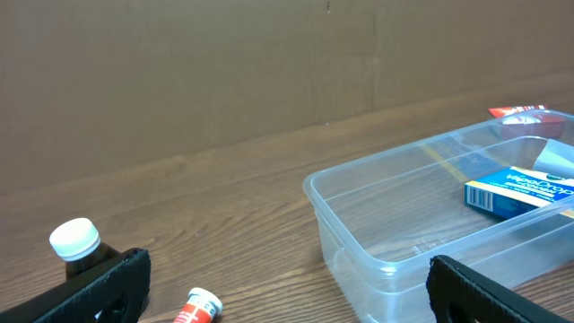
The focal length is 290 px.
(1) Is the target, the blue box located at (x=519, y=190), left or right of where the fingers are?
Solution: Right.
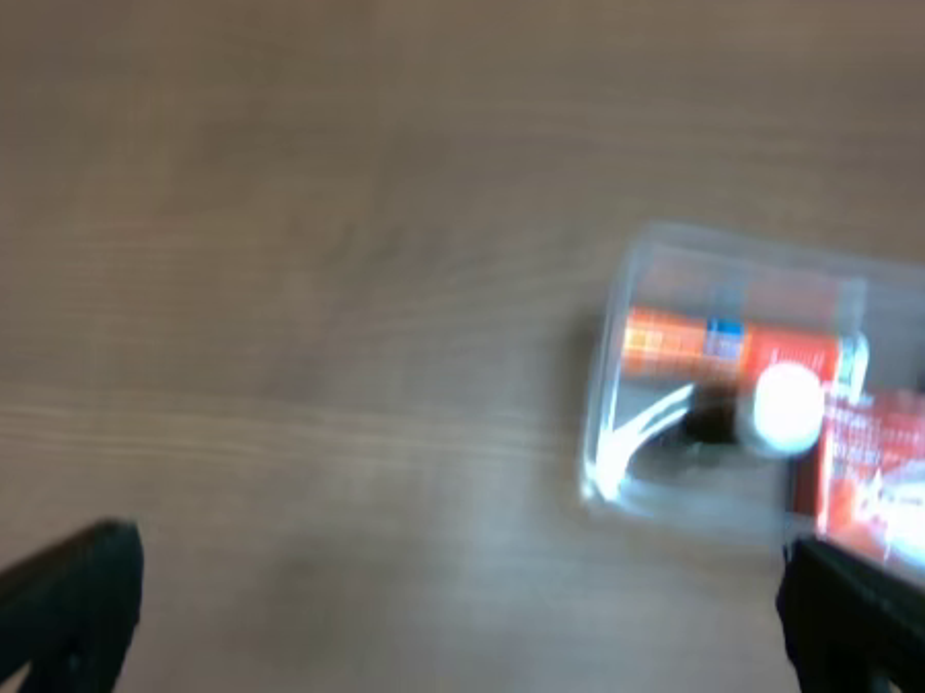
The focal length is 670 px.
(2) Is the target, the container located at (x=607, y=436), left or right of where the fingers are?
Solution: Right.
